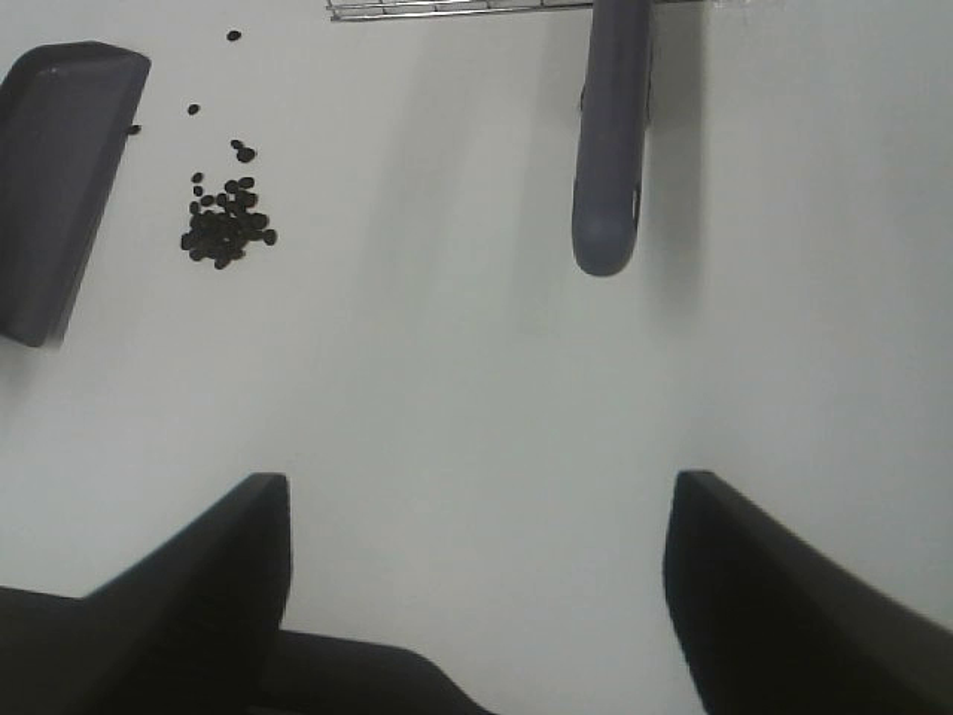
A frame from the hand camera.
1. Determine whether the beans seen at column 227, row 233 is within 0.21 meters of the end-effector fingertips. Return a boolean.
false
